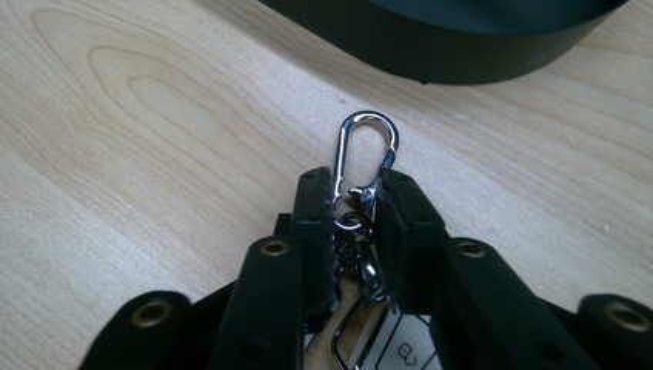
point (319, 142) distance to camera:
126 millimetres
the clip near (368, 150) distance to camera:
126 millimetres
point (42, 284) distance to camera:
111 millimetres
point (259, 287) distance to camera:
61 millimetres
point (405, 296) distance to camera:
78 millimetres
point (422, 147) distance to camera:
126 millimetres
